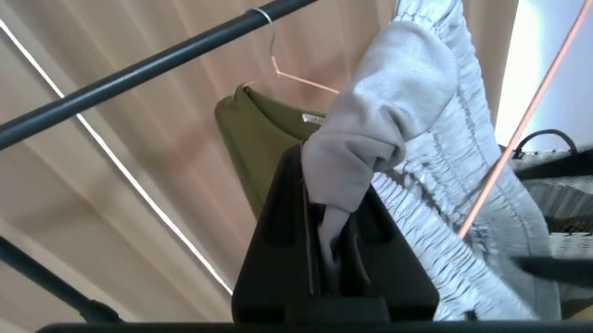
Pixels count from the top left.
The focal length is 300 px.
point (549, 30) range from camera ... 101.3 cm
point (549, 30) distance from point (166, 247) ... 141.4 cm
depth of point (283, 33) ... 69.8 cm
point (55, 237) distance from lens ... 64.3 cm
